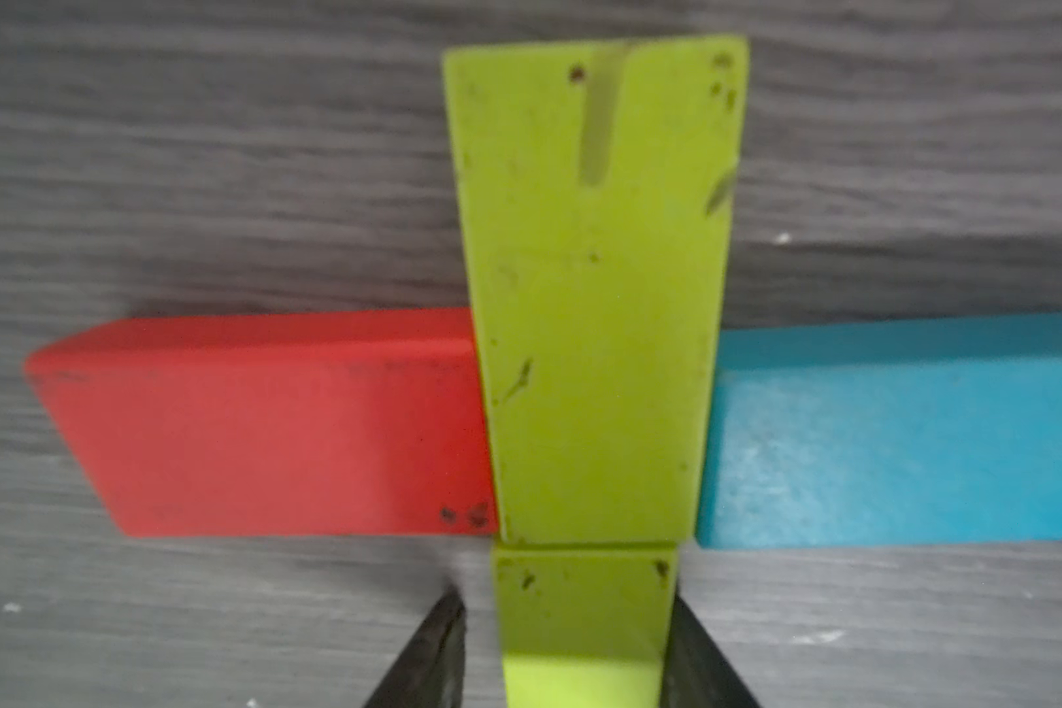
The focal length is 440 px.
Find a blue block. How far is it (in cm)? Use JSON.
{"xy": [896, 435], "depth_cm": 5.9}
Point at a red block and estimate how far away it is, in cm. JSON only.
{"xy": [265, 428], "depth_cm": 6.1}
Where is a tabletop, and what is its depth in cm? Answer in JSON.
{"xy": [184, 170], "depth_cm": 5.9}
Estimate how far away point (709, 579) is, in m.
0.089
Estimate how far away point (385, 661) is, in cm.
10.2
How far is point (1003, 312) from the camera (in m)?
0.065
